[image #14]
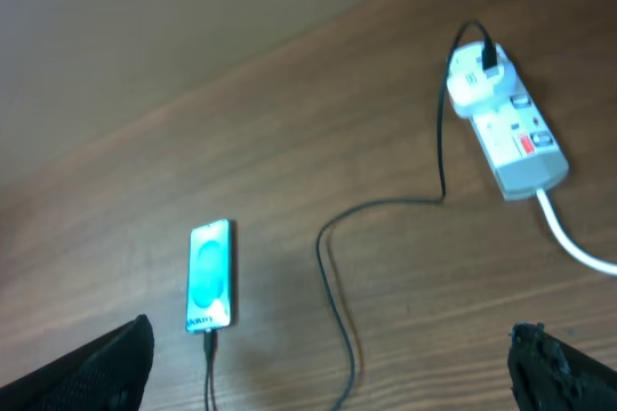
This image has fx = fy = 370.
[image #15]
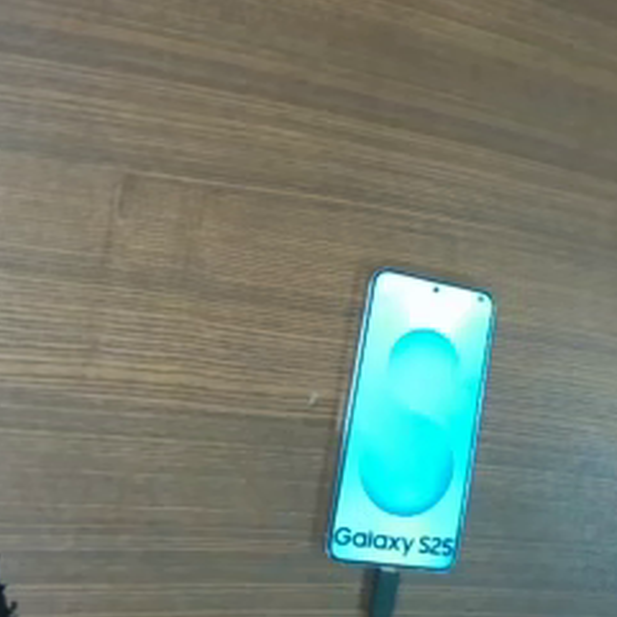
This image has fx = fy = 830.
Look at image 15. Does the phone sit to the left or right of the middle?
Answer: right
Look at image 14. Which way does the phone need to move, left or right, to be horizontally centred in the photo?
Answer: right
